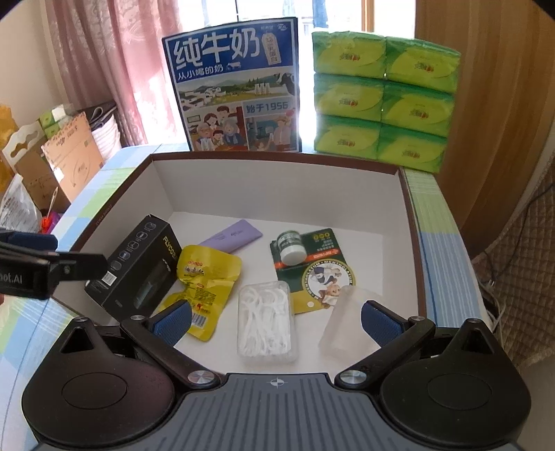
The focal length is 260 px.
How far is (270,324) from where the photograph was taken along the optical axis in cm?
25.4

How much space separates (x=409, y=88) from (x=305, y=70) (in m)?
0.189

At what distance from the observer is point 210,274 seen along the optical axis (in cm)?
30.3

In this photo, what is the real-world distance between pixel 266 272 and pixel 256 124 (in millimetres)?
290

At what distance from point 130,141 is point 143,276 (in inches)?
61.09

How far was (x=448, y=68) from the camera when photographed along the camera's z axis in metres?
0.289

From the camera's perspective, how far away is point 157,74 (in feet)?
3.789

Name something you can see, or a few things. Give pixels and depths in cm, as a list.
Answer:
- box (411,222): 21.6 cm

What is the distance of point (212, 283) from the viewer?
0.987 feet

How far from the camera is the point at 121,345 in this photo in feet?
0.244

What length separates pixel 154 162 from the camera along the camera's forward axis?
1.125ft

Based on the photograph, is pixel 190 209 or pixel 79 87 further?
pixel 79 87

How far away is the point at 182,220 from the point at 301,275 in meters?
0.216

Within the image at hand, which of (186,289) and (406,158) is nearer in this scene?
(186,289)

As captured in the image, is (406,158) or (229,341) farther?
(406,158)

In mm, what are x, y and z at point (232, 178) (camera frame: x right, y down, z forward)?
(-58, -82, 338)

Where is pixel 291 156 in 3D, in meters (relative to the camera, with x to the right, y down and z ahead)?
(0.018, -0.099, 0.296)

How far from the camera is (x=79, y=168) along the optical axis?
986 millimetres
